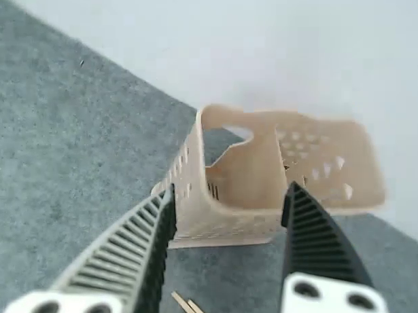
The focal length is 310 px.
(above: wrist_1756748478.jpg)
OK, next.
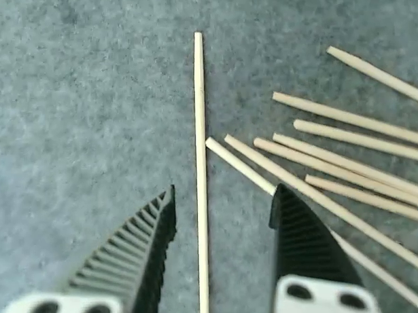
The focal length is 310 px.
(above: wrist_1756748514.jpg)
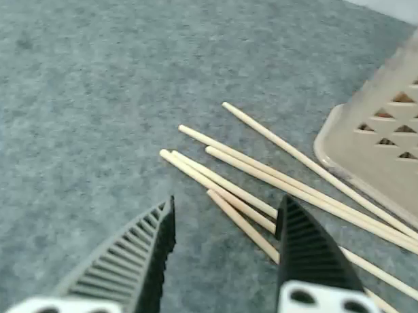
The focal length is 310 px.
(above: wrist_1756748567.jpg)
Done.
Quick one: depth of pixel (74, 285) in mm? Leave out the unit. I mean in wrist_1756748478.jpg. 80
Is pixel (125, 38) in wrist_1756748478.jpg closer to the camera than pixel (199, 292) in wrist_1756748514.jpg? No.
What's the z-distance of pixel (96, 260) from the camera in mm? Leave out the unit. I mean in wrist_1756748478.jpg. 88
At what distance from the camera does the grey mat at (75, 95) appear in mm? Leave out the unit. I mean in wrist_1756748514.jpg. 207
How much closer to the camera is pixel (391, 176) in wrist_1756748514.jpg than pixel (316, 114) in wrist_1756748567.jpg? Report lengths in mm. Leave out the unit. 67
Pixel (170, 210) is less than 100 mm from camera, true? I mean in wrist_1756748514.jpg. No.
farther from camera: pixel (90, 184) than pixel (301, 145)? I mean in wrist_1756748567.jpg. No.
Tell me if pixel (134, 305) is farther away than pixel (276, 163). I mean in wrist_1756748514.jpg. No.
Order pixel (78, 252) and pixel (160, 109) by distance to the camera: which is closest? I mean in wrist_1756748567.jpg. pixel (78, 252)
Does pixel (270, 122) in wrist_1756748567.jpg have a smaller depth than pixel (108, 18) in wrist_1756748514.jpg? No.
